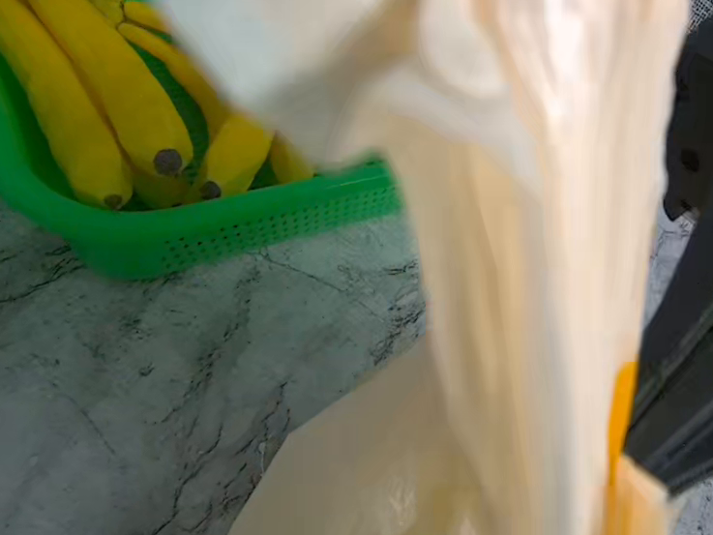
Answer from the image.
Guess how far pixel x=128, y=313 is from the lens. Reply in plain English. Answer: The photo places pixel x=128, y=313 at a depth of 17.5 inches.
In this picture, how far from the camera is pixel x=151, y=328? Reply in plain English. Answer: By my estimate, pixel x=151, y=328 is 17.4 inches from the camera.
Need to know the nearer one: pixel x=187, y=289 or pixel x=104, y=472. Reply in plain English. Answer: Checking pixel x=187, y=289 against pixel x=104, y=472, the one with less depth is pixel x=104, y=472.
